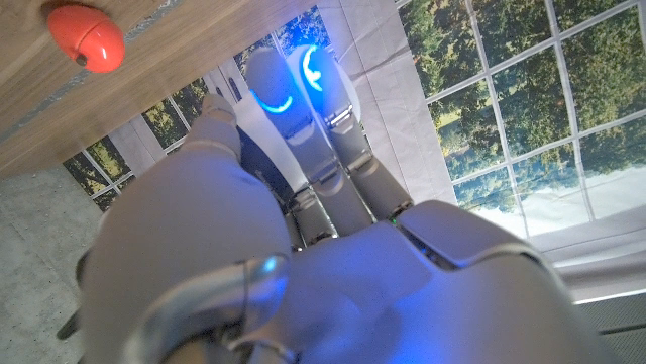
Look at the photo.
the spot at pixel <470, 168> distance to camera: 516 mm
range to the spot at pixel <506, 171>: 501 mm
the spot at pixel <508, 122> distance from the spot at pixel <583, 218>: 263 mm
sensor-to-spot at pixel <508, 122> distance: 468 mm
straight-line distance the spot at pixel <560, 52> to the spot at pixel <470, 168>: 233 mm
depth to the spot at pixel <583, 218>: 492 mm
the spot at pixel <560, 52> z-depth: 413 mm
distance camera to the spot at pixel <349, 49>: 493 mm
